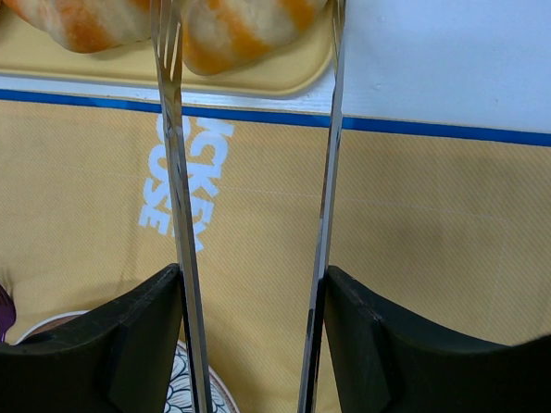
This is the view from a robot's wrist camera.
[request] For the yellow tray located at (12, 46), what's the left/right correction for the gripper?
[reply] left: 0.176 meters
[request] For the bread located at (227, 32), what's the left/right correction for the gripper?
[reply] left: 0.014 meters
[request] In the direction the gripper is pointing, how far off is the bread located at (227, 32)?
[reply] roughly 0.130 meters
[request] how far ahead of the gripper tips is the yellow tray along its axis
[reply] roughly 0.186 meters
